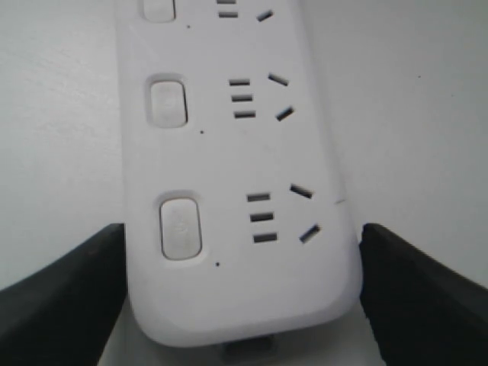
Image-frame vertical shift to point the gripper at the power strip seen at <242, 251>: up
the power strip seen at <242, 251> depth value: 10.9 cm
